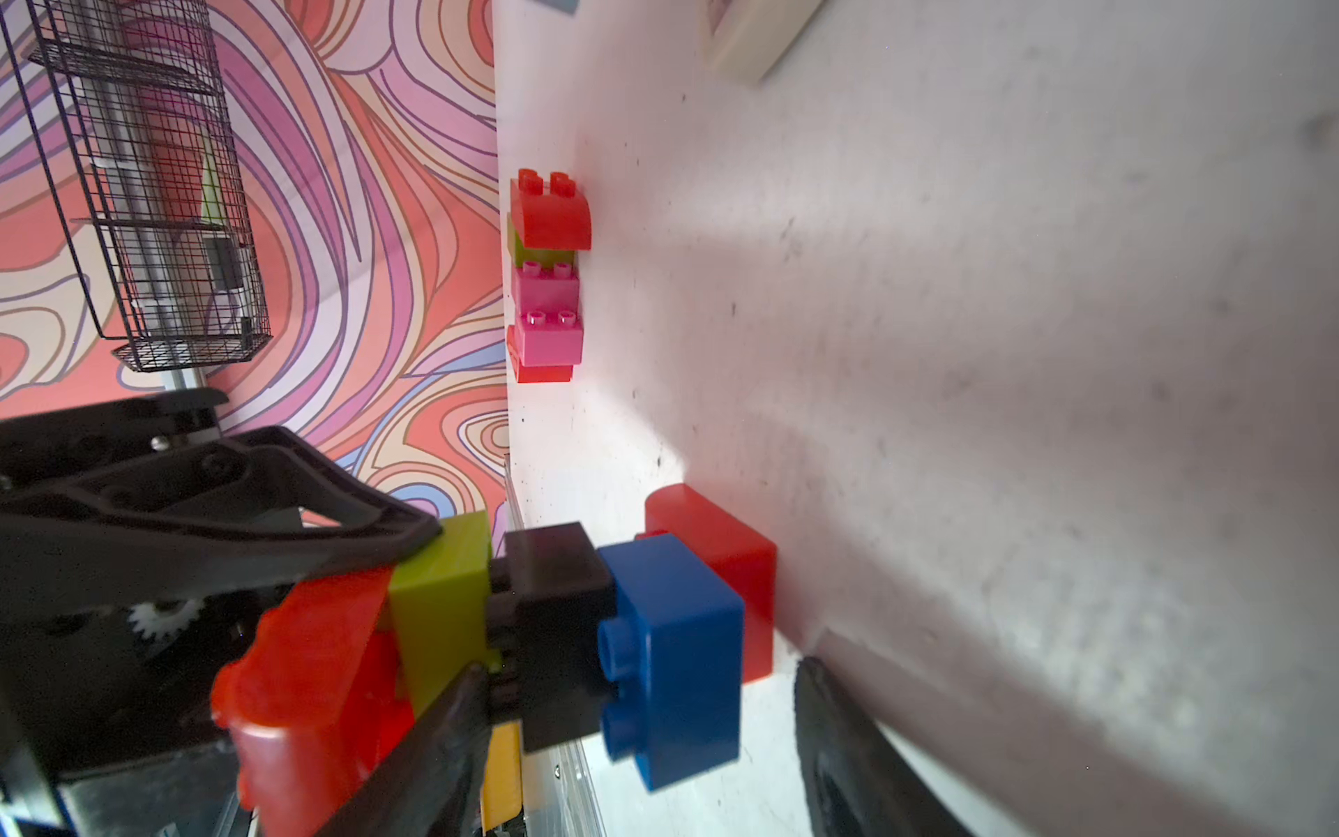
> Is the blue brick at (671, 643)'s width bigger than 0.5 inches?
yes
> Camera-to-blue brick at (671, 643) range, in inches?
3.1
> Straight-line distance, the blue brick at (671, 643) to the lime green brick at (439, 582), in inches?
1.9
